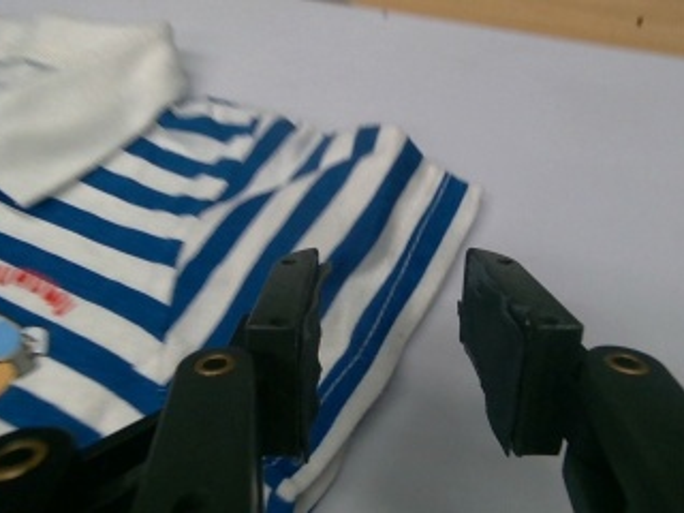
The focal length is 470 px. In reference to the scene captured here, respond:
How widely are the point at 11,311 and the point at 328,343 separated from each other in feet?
0.317

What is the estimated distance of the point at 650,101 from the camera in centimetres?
17.5

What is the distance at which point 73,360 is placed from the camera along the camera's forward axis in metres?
0.130

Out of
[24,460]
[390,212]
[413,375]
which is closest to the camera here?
[24,460]

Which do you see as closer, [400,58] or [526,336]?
[526,336]

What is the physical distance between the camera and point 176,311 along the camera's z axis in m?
0.139

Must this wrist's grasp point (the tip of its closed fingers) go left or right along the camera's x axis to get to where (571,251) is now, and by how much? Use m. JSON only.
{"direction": "right", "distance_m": 0.061}

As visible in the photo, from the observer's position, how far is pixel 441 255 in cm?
14.4

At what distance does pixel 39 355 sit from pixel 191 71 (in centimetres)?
13.0

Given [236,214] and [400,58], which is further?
[400,58]

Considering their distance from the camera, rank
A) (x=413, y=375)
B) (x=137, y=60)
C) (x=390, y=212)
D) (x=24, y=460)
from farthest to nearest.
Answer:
(x=137, y=60) > (x=390, y=212) > (x=413, y=375) > (x=24, y=460)

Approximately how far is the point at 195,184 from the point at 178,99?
4.1 cm

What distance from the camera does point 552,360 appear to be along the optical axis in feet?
0.215

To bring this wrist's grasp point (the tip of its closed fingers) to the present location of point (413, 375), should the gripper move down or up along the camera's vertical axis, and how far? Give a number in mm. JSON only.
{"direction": "down", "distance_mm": 26}

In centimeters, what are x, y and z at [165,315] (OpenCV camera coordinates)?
(-5.2, 1.7, 13.8)

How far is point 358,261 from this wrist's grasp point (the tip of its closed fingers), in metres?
0.030

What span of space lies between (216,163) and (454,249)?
9.1 cm

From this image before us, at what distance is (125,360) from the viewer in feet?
0.426

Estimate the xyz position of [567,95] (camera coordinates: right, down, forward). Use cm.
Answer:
(8.9, -6.3, 18.0)

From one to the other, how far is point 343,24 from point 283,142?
78mm

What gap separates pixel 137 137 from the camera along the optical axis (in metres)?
0.176

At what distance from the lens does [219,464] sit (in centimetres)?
5.0

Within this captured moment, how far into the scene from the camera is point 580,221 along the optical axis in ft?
0.488

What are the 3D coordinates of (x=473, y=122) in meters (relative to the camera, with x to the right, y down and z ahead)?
(0.050, -0.051, 0.175)

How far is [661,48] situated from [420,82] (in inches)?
5.19

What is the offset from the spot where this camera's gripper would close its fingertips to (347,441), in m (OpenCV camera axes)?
(-0.010, 0.041, 0.007)

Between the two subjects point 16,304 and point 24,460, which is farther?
point 16,304
